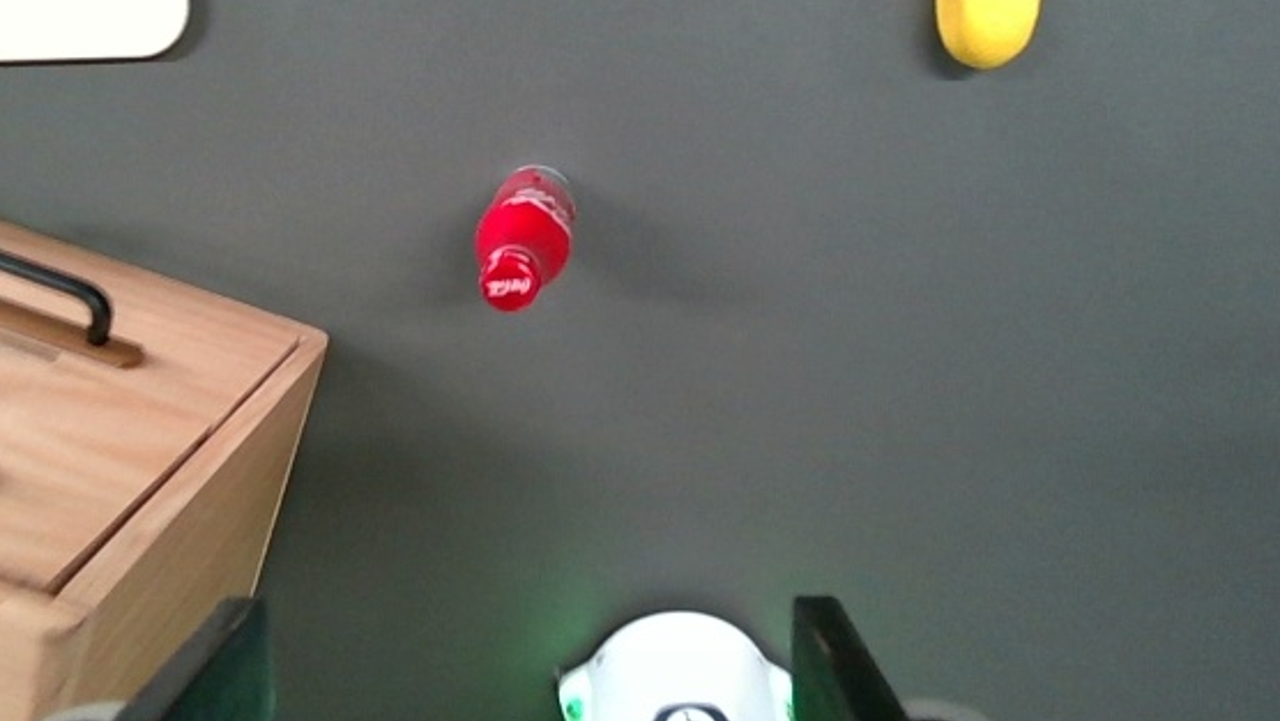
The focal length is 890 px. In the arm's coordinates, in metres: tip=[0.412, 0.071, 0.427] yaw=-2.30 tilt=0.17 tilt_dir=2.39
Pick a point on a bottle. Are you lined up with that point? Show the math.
Bottle: at (523, 238)
Going straight down, the gripper lands at: (562, 215)
Offset right in the picture ≈ -0.018 m
Offset up in the picture ≈ 0.000 m
Picture right, in the arm's axes = (cos(yaw), sin(yaw)) = (cos(-2.30), sin(-2.30)) = (-0.666, -0.746)
Picture up, in the arm's axes = (-sin(yaw), cos(yaw)) = (0.746, -0.666)
Move = offset right · picture right + offset up · picture up = -0.018 · (-0.666, -0.746) + 0.000 · (0.746, -0.666) = (0.012, 0.013) m
New position = tip + move = (0.412, 0.071) + (0.012, 0.013) = (0.424, 0.084) m
Length of the move = √(0.012² + 0.013²) = 0.018 m
Lined up (within 0.02 m)? 0.018 < 0.02, so yes
